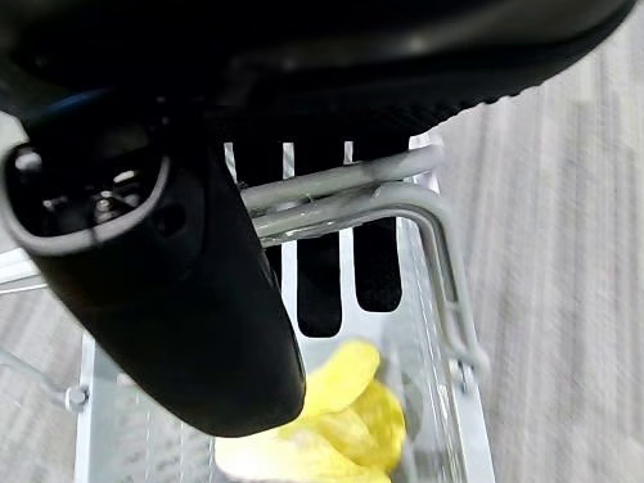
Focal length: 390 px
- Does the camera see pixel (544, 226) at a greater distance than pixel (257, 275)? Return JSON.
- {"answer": true}
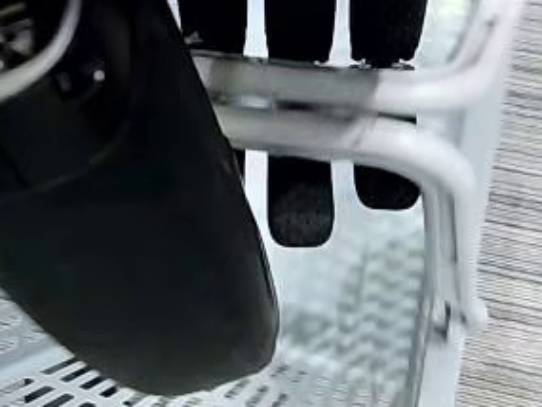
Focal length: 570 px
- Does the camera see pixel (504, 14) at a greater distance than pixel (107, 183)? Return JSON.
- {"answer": true}
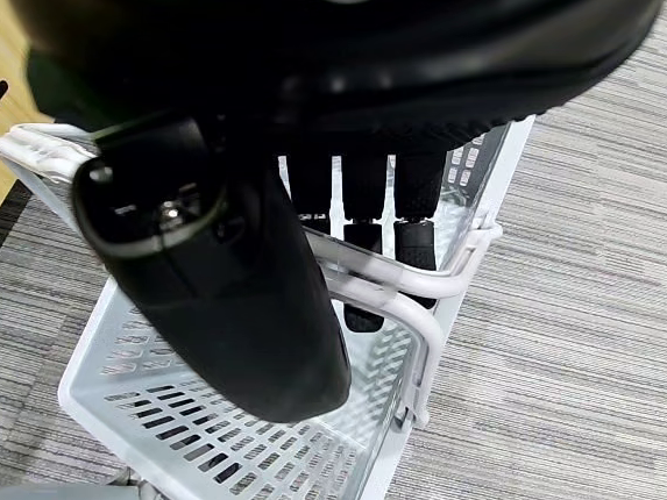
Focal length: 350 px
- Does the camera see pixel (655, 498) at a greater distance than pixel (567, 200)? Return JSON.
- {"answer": false}
